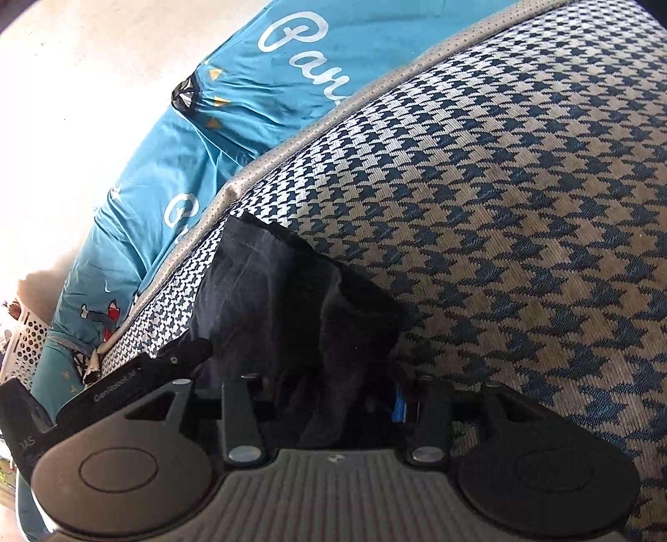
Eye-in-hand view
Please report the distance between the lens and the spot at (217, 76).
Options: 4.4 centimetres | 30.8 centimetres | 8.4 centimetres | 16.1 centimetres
30.8 centimetres
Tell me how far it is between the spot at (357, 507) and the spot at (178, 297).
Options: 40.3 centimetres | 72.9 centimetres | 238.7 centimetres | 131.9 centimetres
40.3 centimetres
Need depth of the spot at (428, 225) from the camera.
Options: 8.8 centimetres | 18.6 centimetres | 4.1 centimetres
18.6 centimetres
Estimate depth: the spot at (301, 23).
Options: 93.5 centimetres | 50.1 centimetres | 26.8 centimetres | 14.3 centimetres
26.8 centimetres
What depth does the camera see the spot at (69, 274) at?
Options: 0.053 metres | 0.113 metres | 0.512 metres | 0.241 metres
0.512 metres
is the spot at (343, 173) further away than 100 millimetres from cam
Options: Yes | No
Yes
